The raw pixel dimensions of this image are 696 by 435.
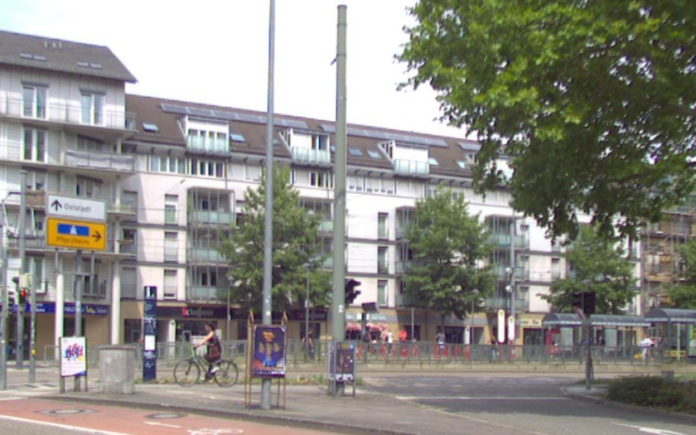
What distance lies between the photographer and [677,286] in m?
78.8

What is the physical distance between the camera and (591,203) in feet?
99.3

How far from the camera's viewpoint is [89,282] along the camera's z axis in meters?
61.2

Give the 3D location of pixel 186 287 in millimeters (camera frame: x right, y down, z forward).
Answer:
(-12094, 5098, 61299)

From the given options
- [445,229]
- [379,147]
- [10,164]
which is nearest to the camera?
[10,164]

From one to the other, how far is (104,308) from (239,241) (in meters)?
11.1

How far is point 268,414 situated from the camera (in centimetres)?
1397

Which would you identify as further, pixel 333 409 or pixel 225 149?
pixel 225 149

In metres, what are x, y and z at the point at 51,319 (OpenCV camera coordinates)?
(-20.77, 6.84, 56.23)

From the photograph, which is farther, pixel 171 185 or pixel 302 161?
pixel 302 161

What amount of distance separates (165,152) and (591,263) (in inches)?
1468

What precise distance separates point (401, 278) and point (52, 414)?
2207 inches

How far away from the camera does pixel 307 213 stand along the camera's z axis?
221ft

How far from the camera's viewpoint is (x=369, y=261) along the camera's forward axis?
69042 millimetres

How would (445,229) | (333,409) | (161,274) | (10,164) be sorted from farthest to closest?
(445,229), (161,274), (10,164), (333,409)

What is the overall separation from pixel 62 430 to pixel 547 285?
68.4 meters

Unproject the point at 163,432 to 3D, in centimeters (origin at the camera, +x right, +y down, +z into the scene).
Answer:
(-288, 328, 1254)

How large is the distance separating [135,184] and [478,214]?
26.9 m

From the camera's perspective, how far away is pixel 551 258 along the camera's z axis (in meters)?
78.1

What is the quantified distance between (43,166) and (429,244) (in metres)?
28.9

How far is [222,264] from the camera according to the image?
206ft

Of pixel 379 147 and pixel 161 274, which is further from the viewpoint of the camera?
pixel 379 147

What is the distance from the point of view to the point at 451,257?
6416 centimetres
